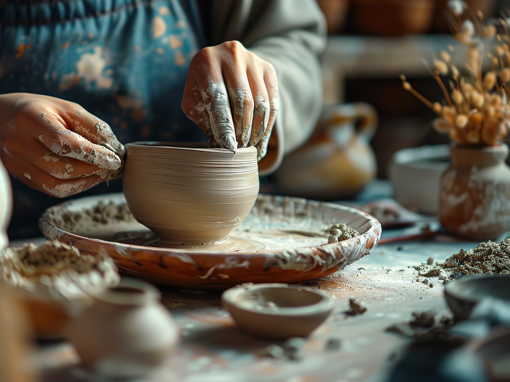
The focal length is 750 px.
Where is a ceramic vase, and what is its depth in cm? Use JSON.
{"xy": [125, 330], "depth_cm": 50.9}
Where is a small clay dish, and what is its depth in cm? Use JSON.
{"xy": [277, 309], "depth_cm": 58.8}
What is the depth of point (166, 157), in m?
0.767
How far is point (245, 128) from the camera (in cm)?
81.0
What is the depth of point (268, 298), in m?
0.629
